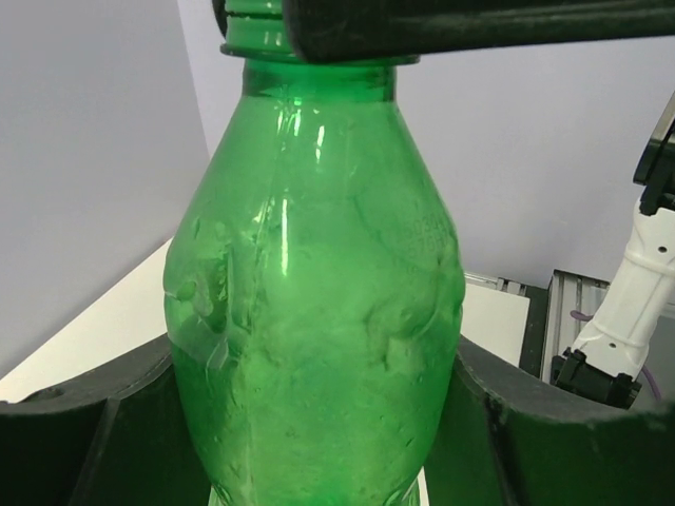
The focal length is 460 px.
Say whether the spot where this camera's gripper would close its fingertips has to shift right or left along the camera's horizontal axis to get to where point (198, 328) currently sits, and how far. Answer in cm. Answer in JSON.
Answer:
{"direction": "left", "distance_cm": 2.0}

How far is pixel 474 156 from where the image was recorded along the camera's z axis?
766 mm

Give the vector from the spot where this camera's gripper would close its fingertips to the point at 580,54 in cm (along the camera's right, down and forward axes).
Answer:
(33.9, -29.2, 47.4)

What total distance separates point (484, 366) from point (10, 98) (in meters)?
0.721

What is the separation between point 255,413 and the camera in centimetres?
8.1

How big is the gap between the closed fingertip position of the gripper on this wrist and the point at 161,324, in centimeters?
67.7

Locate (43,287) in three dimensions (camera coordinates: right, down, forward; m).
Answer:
(-0.459, 0.054, 0.708)

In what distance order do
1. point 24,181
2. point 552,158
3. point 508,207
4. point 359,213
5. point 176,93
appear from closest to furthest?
point 359,213 → point 24,181 → point 552,158 → point 508,207 → point 176,93

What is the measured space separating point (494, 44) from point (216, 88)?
0.929 meters

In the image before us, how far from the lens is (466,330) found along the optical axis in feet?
2.396

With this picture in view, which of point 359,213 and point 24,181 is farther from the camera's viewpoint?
point 24,181

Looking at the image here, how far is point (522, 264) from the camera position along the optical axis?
0.841 m

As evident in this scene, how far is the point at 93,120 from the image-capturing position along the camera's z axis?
722 mm

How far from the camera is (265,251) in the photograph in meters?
0.074

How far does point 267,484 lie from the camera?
0.086m

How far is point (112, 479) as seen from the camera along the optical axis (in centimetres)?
6.8

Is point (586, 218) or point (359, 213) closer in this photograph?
point (359, 213)

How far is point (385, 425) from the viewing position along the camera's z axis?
8.4 centimetres

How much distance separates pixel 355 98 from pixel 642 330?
47.0 cm

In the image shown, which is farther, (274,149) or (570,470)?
(274,149)

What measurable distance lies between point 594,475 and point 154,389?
7.0 centimetres

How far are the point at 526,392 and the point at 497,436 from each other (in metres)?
0.016

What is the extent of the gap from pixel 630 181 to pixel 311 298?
0.772 m

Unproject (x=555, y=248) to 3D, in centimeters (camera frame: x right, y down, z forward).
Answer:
(38.3, -0.8, 79.8)

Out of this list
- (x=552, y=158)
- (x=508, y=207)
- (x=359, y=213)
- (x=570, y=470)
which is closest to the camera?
(x=570, y=470)

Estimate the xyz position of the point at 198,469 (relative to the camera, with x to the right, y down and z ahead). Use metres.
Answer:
(-0.033, 0.051, 0.106)

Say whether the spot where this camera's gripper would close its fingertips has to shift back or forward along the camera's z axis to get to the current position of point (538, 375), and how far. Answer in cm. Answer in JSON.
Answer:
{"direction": "forward", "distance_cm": 51.4}
